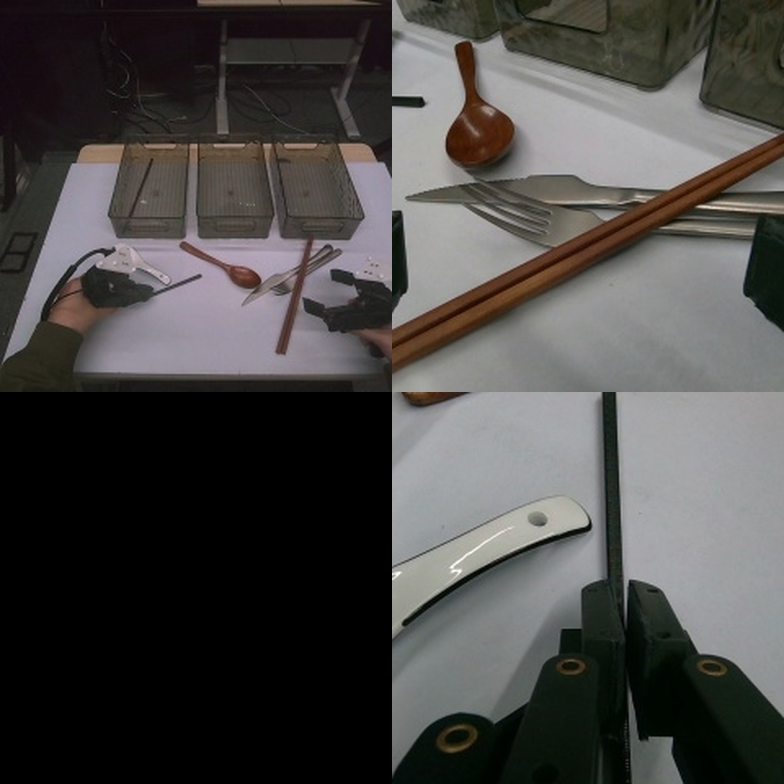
distance the brown chopsticks seen at (601,245) and point (520,239)
(in centimeters) -> Measured point to point, the brown chopsticks seen at (601,245) and point (520,239) are 4.2 cm apart.
Distance of the brown chopsticks seen at (601,245) from camera < 20 cm? Yes or no? -> yes
What's the straight distance from the fork seen at (536,219) over to point (624,183)? (in centimeters) -> The 3D distance between the fork seen at (536,219) and point (624,183) comes to 4.8 cm.
nearer the camera? point (615,136) or the fork seen at (536,219) -> Of point (615,136) and the fork seen at (536,219), the lower depth value goes to the fork seen at (536,219).
For this image, determine the depth of point (520,239). (in centimeters) -> Measured from the camera, point (520,239) is 16.4 cm away.
For the log: distance between point (781,291) and point (615,136)? (in centimeters) -> The segment joining point (781,291) and point (615,136) has a length of 13.8 cm.
Tell me if point (624,183) is farther away than point (564,260). Yes or no? -> yes
In the actual world, point (564,260) is how far from point (544,49)? (in centimeters) -> Between point (564,260) and point (544,49), the distance is 18.4 cm.
